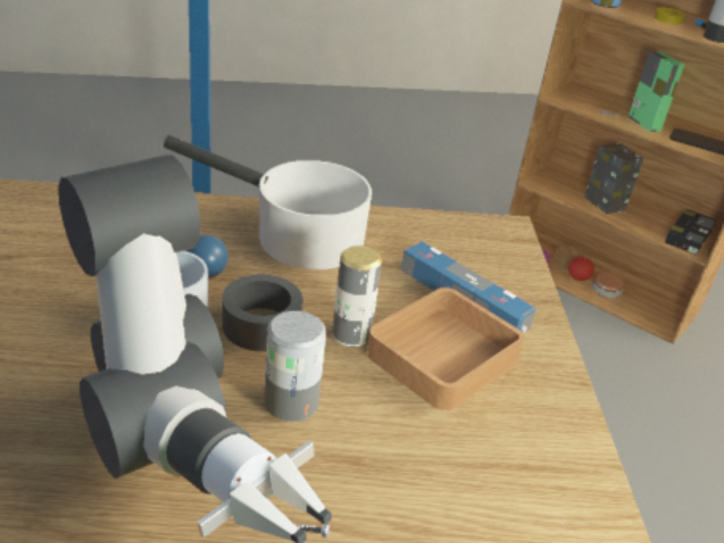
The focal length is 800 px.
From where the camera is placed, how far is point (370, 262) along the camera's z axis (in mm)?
1000

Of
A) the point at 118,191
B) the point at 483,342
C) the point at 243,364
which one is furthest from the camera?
the point at 483,342

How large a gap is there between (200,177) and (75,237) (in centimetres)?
176.9

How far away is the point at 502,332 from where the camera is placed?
1088mm

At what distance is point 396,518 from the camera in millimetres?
851

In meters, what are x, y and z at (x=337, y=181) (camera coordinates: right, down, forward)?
(-0.040, -0.145, 1.298)

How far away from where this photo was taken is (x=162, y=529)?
80.5cm

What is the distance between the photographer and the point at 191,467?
2.327 feet

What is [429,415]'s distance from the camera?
982 mm

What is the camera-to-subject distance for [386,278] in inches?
47.56

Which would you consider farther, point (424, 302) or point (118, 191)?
point (424, 302)

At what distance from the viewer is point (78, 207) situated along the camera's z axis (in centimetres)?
77.6

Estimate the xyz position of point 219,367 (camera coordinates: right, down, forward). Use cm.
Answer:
(-15.8, 10.7, 88.5)

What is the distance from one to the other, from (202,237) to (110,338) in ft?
1.215

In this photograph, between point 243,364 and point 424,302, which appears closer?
point 243,364

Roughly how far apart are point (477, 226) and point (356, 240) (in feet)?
0.812

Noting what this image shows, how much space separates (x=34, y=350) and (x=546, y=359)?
0.673 meters
